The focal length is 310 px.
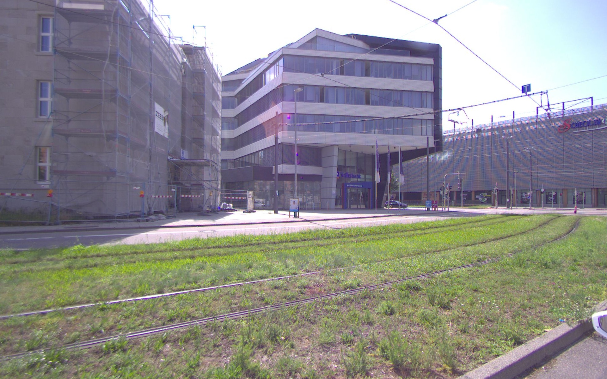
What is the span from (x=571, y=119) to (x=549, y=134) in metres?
5.26

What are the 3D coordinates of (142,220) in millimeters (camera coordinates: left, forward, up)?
(8294, 15768, -1396)

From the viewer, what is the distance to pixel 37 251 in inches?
300

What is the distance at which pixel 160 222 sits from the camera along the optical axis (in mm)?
15187

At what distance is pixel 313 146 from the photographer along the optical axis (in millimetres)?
42720

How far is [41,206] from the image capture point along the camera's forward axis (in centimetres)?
1687

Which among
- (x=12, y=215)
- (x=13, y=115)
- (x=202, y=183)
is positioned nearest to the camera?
(x=12, y=215)

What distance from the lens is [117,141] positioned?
19.1 metres

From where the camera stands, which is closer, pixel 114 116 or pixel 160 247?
pixel 160 247

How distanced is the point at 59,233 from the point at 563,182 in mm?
98800

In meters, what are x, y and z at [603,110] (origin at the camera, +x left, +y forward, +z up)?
(-69.15, 72.44, 18.22)

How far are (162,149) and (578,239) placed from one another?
23211 millimetres

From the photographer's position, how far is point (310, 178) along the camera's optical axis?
1699 inches

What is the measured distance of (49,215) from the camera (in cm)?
1457

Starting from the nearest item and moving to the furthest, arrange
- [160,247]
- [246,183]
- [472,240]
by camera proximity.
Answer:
1. [160,247]
2. [472,240]
3. [246,183]

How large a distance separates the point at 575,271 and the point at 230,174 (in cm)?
4215

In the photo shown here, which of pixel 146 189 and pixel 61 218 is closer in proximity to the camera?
pixel 61 218

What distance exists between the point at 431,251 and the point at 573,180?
3630 inches

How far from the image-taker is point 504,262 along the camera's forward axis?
6.76 m

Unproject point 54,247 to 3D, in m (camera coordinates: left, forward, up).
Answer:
(6.44, 7.98, -1.36)

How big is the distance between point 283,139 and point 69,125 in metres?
24.8

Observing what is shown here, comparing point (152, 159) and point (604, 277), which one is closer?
point (604, 277)

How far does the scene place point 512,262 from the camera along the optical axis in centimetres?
690
